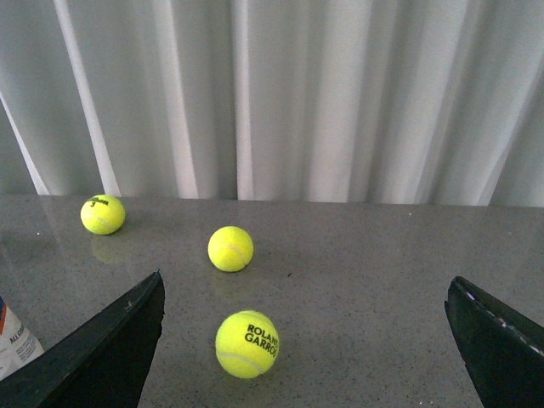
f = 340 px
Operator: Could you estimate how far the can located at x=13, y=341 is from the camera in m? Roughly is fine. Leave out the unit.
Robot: 0.31
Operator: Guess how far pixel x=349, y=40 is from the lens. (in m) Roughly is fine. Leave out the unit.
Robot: 0.55
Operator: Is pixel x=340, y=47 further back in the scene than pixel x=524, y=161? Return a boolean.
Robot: False
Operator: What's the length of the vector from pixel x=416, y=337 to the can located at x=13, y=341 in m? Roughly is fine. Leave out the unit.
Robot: 0.43
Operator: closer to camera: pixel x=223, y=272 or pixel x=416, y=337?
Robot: pixel x=416, y=337
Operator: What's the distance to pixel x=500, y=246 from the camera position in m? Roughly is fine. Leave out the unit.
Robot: 0.59
